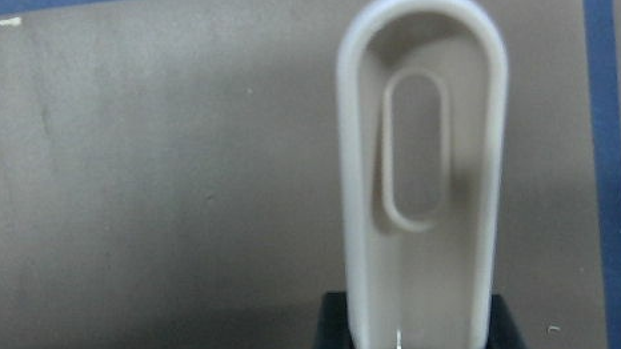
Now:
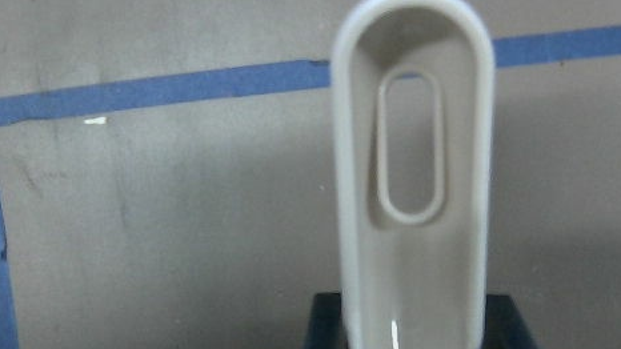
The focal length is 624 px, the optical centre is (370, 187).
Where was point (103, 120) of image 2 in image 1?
[18, 21]
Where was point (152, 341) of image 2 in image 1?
[81, 249]
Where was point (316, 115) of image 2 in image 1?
[241, 14]
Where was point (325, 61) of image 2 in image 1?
out of view
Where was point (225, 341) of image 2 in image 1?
[156, 248]
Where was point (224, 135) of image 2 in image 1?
[146, 36]
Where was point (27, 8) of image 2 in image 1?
out of view
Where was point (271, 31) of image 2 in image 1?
out of view
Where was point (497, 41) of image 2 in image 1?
out of view
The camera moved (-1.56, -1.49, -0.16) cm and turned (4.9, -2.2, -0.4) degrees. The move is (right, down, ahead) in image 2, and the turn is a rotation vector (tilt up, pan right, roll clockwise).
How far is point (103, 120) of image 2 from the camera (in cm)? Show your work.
Match in image 1: (18, 21)
Lens distortion: small
Corrected for the turn = (18, 21) rotated by (-4.9, 2.2, 0.4) degrees = (56, 77)
Shift in x = 56 − 103 = -47 px
Pixels from centre = 56 − 370 = -314 px
Depth = (focal length × move right − pixels from centre × move ahead) / shift = (624 × (-1.56) − (-314) × (-0.16)) / (-47) = (-973.44 − 50.24) / (-47) = -1023.68 / (-47) = 21.8 cm
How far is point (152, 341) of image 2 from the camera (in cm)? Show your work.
Match in image 1: (81, 249)
Lens distortion: small
Corrected for the turn = (81, 249) rotated by (-4.9, 2.2, 0.4) degrees = (106, 300)
Shift in x = 106 − 152 = -46 px
Pixels from centre = 106 − 370 = -264 px
Depth = (focal length × move right − pixels from centre × move ahead) / shift = (624 × (-1.56) − (-264) × (-0.16)) / (-46) = (-973.44 − 42.24) / (-46) = -1015.68 / (-46) = 22.1 cm
